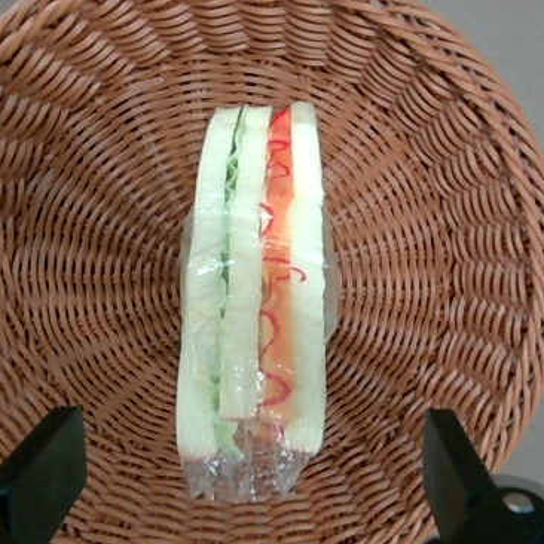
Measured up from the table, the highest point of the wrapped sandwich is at 13 cm.
